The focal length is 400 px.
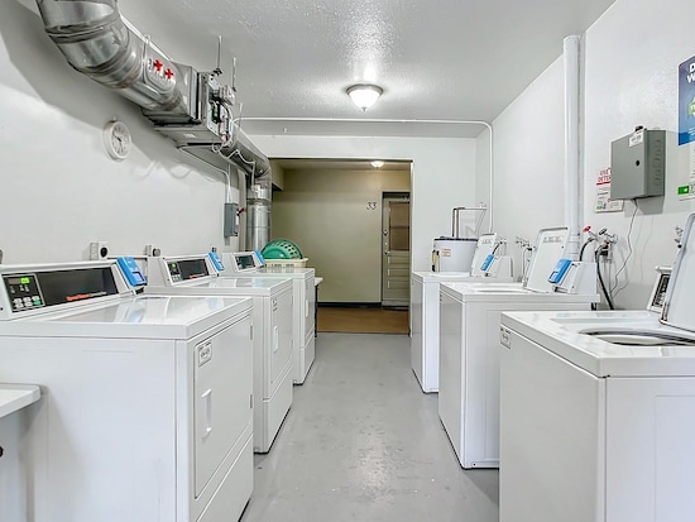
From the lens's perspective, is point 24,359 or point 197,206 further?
point 197,206

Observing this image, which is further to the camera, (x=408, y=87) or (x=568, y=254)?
(x=408, y=87)

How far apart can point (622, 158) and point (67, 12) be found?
8.22 feet

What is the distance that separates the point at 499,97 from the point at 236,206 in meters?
2.73

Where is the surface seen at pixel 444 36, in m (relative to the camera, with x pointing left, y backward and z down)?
(-0.62, -2.51, -1.43)

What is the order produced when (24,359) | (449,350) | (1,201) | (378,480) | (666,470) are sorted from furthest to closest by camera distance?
(449,350)
(378,480)
(1,201)
(24,359)
(666,470)

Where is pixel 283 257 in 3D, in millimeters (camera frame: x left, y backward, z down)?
(680, -4328, -44)

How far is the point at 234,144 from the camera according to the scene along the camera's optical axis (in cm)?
317

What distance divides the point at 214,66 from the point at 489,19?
199 centimetres

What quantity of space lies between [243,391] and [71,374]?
0.72 metres

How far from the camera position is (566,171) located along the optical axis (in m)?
2.56

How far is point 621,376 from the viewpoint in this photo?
913 mm

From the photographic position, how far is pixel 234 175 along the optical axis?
14.0 feet

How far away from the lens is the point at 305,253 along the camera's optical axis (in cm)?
766

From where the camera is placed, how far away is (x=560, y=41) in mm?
2561

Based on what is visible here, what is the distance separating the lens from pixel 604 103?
7.47 feet

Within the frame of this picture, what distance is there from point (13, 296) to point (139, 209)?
4.10 feet

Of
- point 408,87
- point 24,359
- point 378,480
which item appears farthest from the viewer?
point 408,87

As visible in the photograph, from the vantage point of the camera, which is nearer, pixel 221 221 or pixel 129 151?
pixel 129 151

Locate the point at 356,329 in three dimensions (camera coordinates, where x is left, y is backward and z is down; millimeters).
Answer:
(-139, -5831, 975)

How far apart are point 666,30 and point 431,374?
105 inches

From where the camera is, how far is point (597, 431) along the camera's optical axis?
93 centimetres

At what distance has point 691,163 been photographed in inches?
64.4
